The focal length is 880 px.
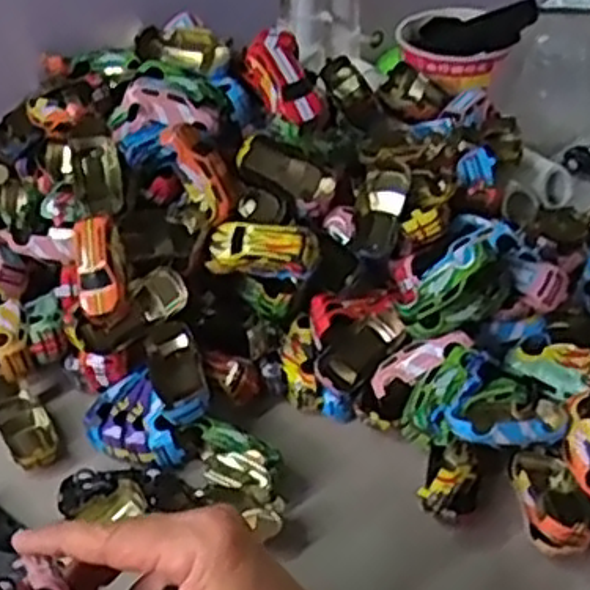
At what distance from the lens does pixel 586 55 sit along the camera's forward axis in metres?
0.691

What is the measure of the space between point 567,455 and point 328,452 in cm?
12.4

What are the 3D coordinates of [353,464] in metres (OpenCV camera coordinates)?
(0.032, 0.093, 0.484)

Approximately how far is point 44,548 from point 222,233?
0.230m

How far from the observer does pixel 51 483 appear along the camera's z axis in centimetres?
46.9

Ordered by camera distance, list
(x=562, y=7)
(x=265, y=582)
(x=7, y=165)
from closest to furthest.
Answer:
(x=265, y=582) < (x=7, y=165) < (x=562, y=7)

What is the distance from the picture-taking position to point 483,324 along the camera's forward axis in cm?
52.5

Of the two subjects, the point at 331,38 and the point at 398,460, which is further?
the point at 331,38

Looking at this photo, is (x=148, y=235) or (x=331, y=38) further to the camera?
(x=331, y=38)

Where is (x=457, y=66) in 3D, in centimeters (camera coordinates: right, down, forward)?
(12.4, -17.6, 70.3)

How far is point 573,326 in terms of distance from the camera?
0.550m

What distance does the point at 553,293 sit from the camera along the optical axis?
509 mm

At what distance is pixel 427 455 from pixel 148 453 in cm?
15.0

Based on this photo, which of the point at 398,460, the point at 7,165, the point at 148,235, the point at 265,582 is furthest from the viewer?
the point at 7,165

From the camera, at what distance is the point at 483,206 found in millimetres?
558

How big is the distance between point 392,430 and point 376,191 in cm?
14.7

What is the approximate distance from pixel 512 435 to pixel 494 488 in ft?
0.107

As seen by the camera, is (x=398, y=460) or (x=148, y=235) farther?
(x=148, y=235)

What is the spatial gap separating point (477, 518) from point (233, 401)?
0.146 m

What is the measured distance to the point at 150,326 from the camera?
501 mm

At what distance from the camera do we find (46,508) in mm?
456

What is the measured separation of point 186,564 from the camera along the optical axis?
0.327 meters

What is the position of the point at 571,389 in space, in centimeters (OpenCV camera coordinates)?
(15.0, 5.1, 49.1)
